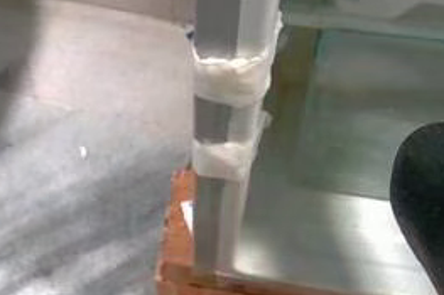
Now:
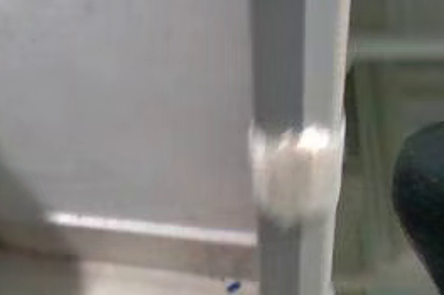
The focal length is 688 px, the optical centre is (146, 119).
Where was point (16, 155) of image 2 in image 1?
out of view
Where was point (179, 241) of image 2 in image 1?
out of view
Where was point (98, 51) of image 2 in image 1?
out of view
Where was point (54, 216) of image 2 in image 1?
out of view
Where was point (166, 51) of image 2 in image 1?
out of view
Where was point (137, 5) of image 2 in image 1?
out of view
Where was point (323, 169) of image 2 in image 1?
out of view
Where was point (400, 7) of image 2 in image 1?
out of view
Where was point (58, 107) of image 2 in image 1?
out of view
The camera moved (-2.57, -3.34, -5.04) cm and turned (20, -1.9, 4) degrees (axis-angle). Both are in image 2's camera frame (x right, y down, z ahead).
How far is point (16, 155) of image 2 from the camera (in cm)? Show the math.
Same point in image 1: out of view, so can't triangulate
Depth by eye ≈ 98.9 cm
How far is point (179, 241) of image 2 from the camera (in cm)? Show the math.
Same point in image 1: out of view, so can't triangulate
Depth by eye ≈ 101.0 cm
